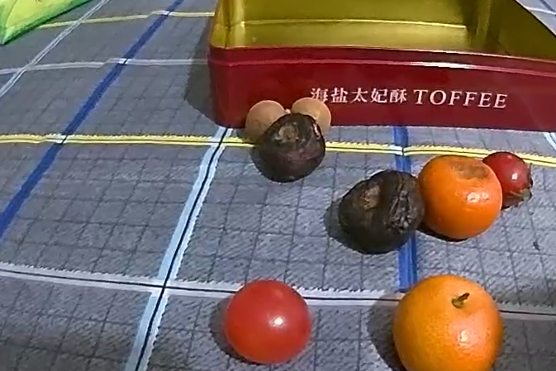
**If the arm must approach the red tomato at (268, 319) from the side without crossing over the green tissue pack in the image, should it come from the right or left?**
right

**If an editor dragged the two together until they overlapped, respecting occlusion by depth, which of the green tissue pack or the red tomato at (268, 319) would stay fully visible?**
the red tomato

**Panning a tight window horizontally from the red tomato at (268, 319) toward the green tissue pack: is that a pan to the right or left?**
left

**Is it false that the green tissue pack is smaller than the red tomato at (268, 319) in real life?**
yes

**Should a claim that the green tissue pack takes up less space than the red tomato at (268, 319) be corrected?**
yes

**Scanning the photo from top to bottom, do you reach the green tissue pack before the red tomato at (268, 319)?**
yes

